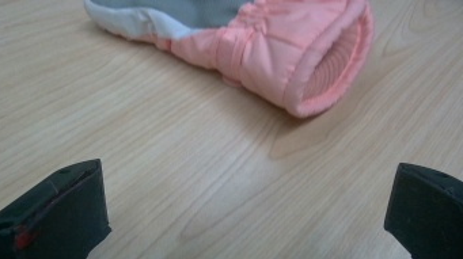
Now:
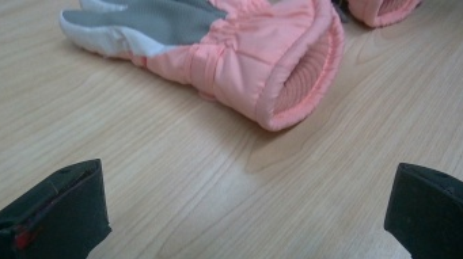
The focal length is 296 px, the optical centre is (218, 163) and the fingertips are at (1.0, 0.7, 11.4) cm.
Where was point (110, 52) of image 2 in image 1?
[134, 34]
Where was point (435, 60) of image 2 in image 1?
out of view
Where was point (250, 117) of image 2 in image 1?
[276, 103]
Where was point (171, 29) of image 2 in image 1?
[198, 11]
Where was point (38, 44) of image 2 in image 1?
[62, 25]
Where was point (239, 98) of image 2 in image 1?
[267, 82]
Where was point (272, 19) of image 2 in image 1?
[302, 4]
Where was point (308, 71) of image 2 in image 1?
[337, 59]
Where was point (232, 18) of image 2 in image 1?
[261, 2]
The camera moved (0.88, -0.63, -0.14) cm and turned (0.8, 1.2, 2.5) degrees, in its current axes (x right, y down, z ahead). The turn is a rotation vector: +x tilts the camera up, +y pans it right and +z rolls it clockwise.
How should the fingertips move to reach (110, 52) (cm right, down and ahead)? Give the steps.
Match in image 1: (134, 34)
Lens distortion: small
Without the rotation = (134, 34) rotated by (-0.8, -1.2, -2.5) degrees = (122, 42)
Parallax in x = 122 - 110 = 12 px
Pixels from centre = 122 - 218 = -96 px
Depth = (focal length × move right - pixels from centre × move ahead) / parallax = (296 × 0.88 - (-96) × (-0.14)) / 12 = (260.48 - 13.44) / 12 = 247.04 / 12 = 20.6 cm
Right of the camera = (x - centre x) × depth / focal length = (110 - 218) × 20.6 / 296 = -7.5 cm
Down from the camera = (y - centre y) × depth / focal length = (52 - 163) × 20.6 / 296 = -7.7 cm
Offset = (right, down, depth) - fingertips = (-7.5, -7.7, 20.6) - (1.0, 0.7, 11.4) = (-8.5, -8.4, 9.2) cm
Is that point where the fingertips would close? no
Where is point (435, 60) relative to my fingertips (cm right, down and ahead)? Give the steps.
Match in image 1: out of view, so can't triangulate
Depth by eye ≈ 21.4 cm
Right of the camera = (x - centre x) × depth / focal length = (435 - 218) × 21.4 / 296 = 15.7 cm
Down from the camera = (y - centre y) × depth / focal length = (60 - 163) × 21.4 / 296 = -7.4 cm
Offset = (right, down, depth) - fingertips = (15.7, -7.4, 21.4) - (1.0, 0.7, 11.4) = (14.7, -8.1, 10.0) cm
Is that point where the fingertips would close? no
